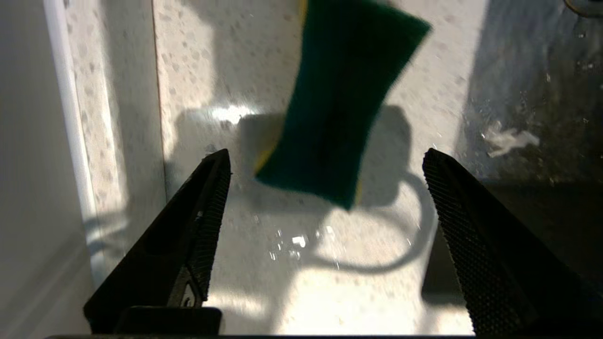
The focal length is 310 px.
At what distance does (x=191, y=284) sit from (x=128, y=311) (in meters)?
0.02

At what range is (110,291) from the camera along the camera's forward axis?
0.07 m

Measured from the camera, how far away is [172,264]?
72 millimetres

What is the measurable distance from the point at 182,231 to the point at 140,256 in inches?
0.46

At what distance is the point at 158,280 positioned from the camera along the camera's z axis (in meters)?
0.07

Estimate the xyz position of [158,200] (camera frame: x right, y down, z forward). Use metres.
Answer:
(-0.084, 0.016, 0.178)

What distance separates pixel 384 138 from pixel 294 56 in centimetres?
7.0

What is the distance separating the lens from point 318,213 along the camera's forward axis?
0.19 m

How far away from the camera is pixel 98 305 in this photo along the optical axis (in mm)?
64

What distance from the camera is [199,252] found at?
8.3 centimetres

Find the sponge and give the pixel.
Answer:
(337,104)

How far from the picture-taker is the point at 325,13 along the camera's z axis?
15.1 cm

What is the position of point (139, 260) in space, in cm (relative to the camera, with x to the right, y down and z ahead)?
(-3.9, 2.1, 7.3)

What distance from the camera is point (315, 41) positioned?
0.15m
